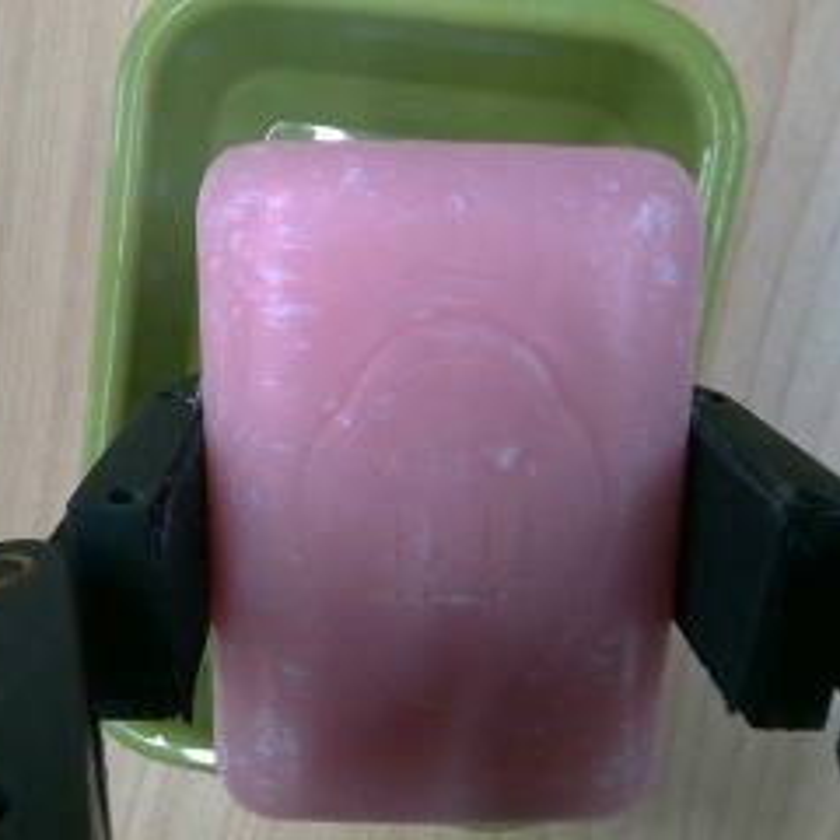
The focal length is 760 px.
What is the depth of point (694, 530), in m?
0.075
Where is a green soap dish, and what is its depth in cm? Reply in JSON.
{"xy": [498, 71], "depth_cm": 11.5}
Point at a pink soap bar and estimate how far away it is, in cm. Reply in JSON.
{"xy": [449, 288], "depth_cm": 6.5}
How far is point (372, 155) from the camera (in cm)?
6.6
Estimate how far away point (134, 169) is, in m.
0.112
